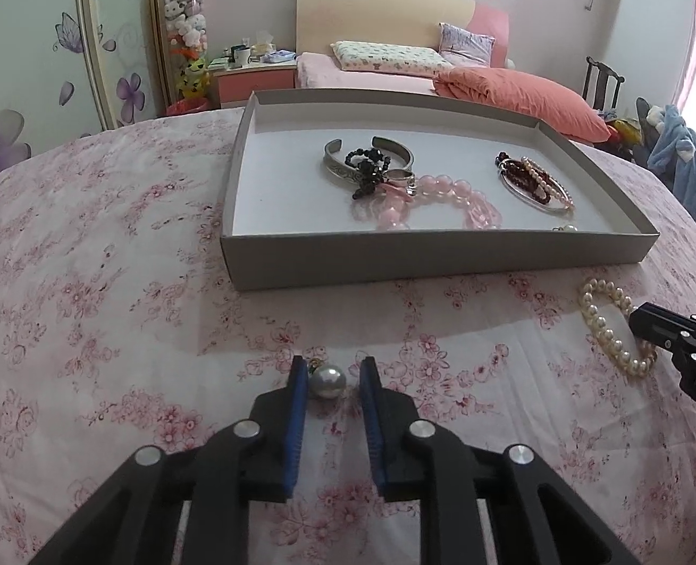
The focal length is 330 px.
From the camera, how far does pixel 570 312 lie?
161mm

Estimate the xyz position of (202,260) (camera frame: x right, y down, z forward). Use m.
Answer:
(-0.078, -0.012, 0.163)

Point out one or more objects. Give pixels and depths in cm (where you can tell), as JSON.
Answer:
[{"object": "loose pearl pendant", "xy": [328, 382], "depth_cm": 11.6}, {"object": "floral-covered bench", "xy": [69, 314], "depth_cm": 12.9}, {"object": "silver cuff", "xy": [335, 163], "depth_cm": 21.5}, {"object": "black bead string", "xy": [367, 168]}, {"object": "pink bead bracelet", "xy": [447, 197]}]

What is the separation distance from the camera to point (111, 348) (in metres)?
0.123

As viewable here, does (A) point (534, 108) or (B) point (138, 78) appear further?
(B) point (138, 78)

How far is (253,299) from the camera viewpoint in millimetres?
150

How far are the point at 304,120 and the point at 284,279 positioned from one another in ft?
0.638

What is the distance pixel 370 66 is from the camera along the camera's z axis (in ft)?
4.754

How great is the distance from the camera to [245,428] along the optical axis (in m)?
0.074

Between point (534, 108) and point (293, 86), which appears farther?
point (293, 86)

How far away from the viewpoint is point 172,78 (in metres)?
1.572

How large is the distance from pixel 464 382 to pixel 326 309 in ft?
0.232

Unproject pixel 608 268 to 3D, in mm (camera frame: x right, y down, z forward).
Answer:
(201, -12, 193)

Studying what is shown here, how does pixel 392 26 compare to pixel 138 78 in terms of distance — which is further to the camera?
pixel 392 26

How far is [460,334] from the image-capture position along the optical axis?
0.147 m

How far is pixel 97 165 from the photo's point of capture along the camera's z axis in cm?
23.1

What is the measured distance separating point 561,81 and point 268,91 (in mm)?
3089

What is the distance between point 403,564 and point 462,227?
0.602 feet
